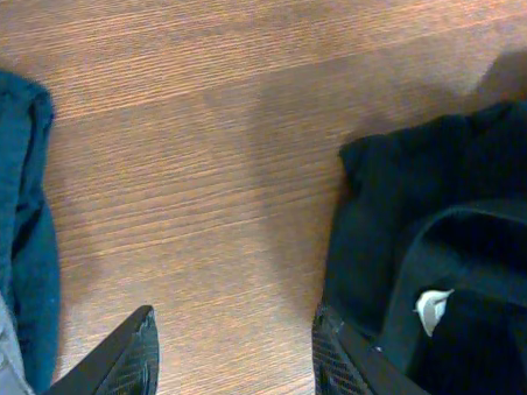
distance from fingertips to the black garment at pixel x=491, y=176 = 25 centimetres
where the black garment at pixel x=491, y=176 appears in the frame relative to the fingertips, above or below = above
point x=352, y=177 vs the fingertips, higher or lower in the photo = higher
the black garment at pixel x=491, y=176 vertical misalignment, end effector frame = down: 4 centimetres
